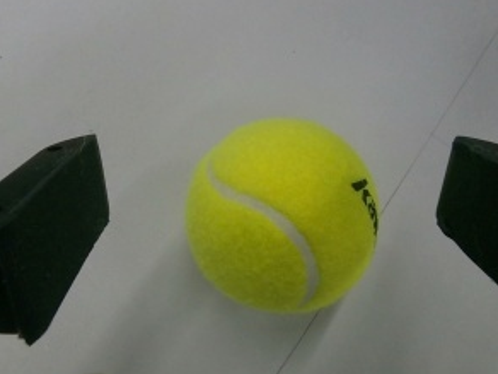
the tennis ball at x=282, y=217_width (inches)	2.2
